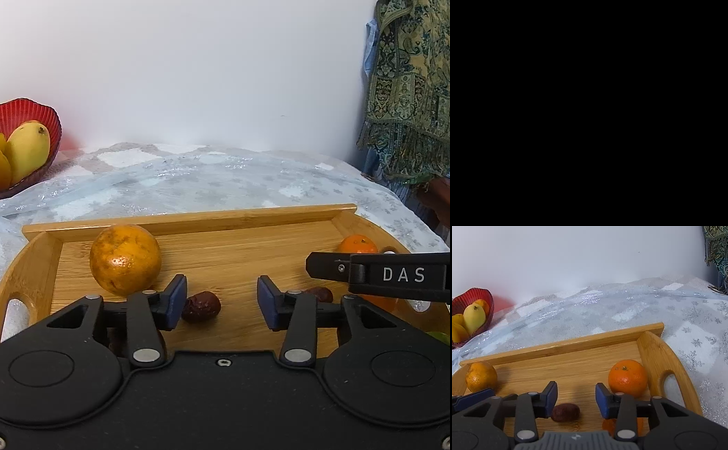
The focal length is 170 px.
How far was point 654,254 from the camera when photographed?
0.471 m

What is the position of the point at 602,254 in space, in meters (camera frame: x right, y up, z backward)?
(0.041, 0.256, -0.482)

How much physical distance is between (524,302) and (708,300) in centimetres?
57.6

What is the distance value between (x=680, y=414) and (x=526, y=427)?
0.239 ft

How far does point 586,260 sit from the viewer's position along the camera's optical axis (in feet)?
1.629

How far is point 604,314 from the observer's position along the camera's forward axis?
13.51 inches

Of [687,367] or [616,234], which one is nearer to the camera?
[687,367]

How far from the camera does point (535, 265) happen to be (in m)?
0.503

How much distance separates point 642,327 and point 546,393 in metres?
0.175

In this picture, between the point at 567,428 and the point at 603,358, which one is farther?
the point at 603,358

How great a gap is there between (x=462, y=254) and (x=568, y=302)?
467 mm

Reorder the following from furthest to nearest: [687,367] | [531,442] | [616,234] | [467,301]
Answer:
[467,301], [616,234], [687,367], [531,442]

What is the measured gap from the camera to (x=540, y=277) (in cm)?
53.1

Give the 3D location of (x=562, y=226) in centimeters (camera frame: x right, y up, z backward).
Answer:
(-7.4, 33.1, -42.6)

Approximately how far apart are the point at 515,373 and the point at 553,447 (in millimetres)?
228

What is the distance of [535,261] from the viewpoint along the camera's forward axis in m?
0.495

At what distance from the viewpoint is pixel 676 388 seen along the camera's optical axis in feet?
0.555

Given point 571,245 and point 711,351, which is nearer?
point 711,351

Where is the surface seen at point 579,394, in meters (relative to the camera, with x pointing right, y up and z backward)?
(-0.012, -0.068, -0.198)

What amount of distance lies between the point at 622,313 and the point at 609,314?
0.081 feet

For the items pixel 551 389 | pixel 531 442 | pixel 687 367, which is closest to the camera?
pixel 531 442

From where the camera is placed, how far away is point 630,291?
1.306ft

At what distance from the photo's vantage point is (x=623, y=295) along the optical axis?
396 millimetres
